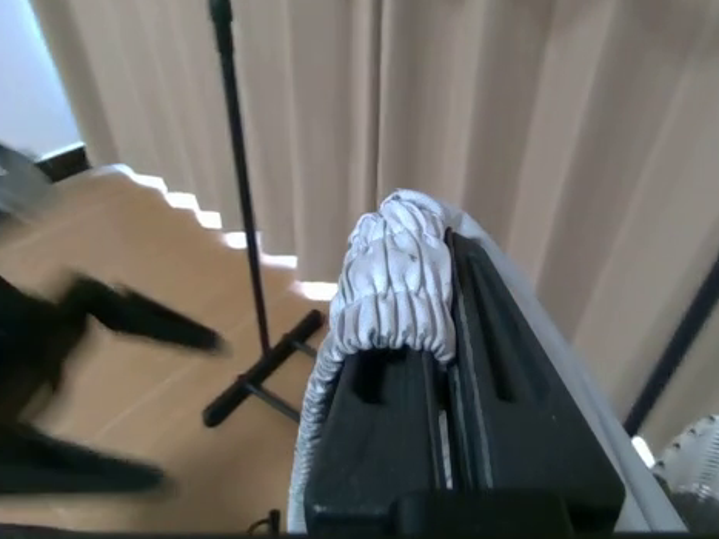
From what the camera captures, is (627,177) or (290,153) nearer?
(627,177)

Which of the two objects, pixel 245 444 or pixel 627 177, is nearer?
pixel 627 177

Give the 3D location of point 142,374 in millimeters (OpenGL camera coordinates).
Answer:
(-484, -237, -1157)

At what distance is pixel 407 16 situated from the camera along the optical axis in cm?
77.4

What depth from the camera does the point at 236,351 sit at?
119.6 centimetres

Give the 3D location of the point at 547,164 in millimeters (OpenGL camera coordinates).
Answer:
(317, 178, -823)

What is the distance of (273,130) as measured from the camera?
113.0 cm

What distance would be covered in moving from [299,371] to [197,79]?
0.695 meters

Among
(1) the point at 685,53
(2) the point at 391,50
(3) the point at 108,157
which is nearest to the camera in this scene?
(1) the point at 685,53

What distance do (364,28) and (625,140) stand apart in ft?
1.533

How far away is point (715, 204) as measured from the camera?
695 millimetres

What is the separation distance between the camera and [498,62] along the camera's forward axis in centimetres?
72.9

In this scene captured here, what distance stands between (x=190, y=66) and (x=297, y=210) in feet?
1.268

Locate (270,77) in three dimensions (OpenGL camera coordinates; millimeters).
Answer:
(-180, 390, -1033)

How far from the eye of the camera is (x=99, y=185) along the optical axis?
1.674 m

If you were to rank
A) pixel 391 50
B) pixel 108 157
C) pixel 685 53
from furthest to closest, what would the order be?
pixel 108 157, pixel 391 50, pixel 685 53

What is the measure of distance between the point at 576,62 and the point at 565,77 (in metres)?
0.027

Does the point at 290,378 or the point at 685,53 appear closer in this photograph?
the point at 685,53

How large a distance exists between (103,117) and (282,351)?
2.706 feet

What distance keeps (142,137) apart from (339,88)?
0.700m

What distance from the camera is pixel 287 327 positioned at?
49.43 inches

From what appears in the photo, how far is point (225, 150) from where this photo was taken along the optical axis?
1.249 metres

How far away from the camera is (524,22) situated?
68.9cm
